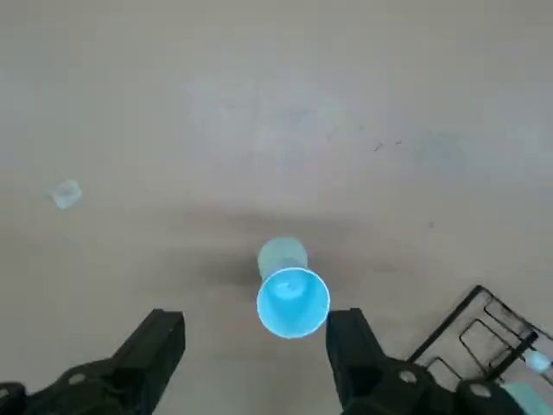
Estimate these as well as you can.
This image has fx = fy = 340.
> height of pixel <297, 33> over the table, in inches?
Measured up from the table, pixel <297, 33> is at 0.0in.
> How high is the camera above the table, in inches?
The camera is 19.4in above the table.
